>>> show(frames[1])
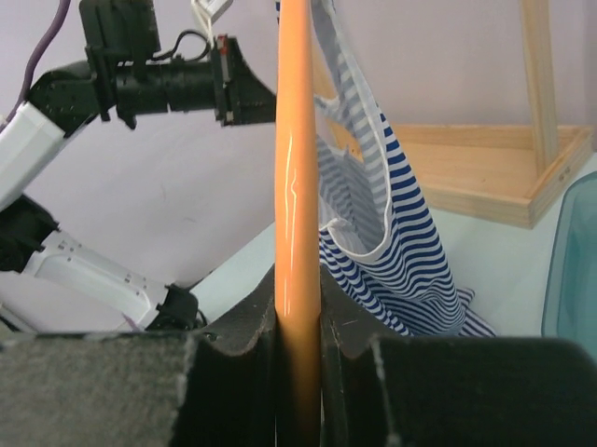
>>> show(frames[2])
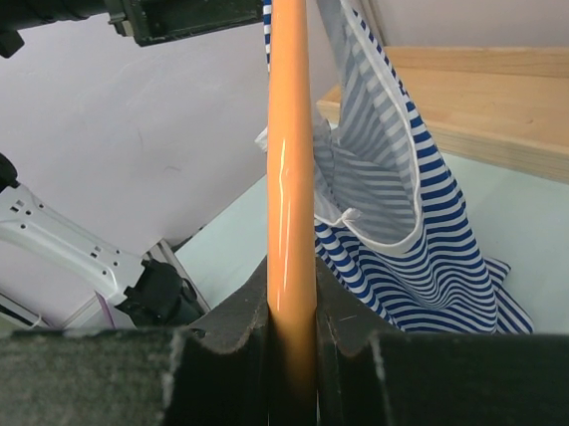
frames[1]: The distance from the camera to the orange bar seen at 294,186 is 10 centimeters.
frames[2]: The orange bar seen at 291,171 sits 10 centimeters from the camera.
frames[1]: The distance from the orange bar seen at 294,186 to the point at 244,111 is 37 centimeters.
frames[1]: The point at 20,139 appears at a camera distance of 41 centimeters.
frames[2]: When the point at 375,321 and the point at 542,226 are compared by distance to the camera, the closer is the point at 375,321.
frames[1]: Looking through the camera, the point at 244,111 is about 44 centimeters away.
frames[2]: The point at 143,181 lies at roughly 83 centimeters from the camera.
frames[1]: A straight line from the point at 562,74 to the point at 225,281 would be 79 centimeters long.
